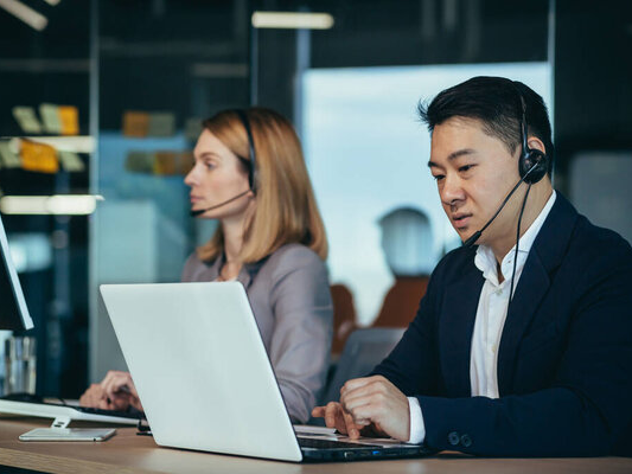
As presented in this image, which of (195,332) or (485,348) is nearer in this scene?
(195,332)

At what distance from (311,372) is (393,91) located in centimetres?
234

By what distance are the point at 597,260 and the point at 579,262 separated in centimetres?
4

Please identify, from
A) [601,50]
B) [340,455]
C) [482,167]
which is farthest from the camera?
[601,50]

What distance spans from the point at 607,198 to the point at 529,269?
2375 mm

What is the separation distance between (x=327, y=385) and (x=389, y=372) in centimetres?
78

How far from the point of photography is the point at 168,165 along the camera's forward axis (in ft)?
15.0

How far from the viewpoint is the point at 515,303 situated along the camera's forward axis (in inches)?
69.5

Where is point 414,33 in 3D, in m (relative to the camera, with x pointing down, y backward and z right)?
(-0.95, -4.38, 0.46)

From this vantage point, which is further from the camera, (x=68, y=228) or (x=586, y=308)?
(x=68, y=228)

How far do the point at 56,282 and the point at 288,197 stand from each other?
228 centimetres

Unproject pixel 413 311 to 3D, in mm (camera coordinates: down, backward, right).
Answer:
(342, -4312, 449)

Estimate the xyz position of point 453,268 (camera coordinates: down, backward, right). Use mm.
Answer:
(69, -2047, 302)

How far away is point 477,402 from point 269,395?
371 millimetres

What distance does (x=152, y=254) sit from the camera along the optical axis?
4.58 metres

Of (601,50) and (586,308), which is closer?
(586,308)

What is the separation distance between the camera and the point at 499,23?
167 inches

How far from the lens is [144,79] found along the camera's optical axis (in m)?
4.64

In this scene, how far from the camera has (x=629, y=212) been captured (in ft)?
13.0

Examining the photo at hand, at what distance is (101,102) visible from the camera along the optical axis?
4.62 meters

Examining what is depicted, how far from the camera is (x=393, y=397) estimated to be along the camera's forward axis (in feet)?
4.93

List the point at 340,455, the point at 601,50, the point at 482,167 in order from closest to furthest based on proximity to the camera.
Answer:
1. the point at 340,455
2. the point at 482,167
3. the point at 601,50

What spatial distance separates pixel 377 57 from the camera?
4436 mm
